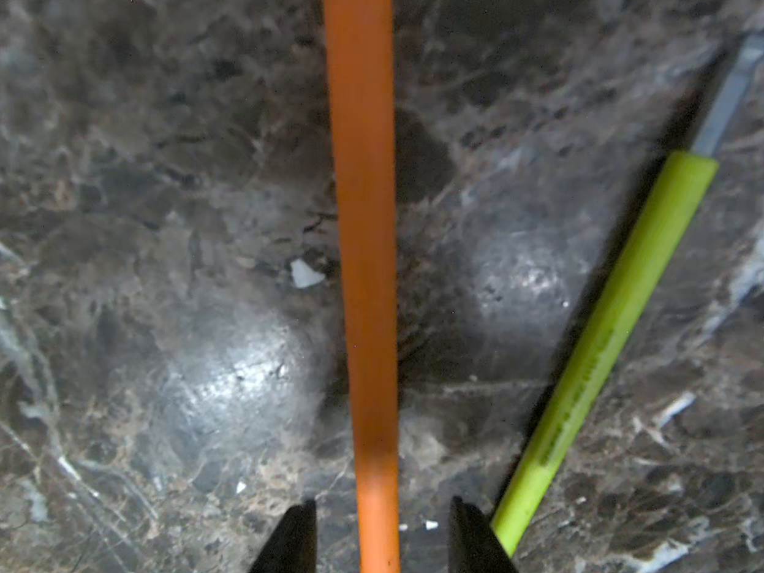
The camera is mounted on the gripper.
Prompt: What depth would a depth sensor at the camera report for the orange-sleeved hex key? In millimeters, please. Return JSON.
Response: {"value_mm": 79}

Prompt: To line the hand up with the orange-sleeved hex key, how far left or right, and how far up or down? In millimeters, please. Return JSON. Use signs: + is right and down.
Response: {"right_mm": -1, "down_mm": -45}

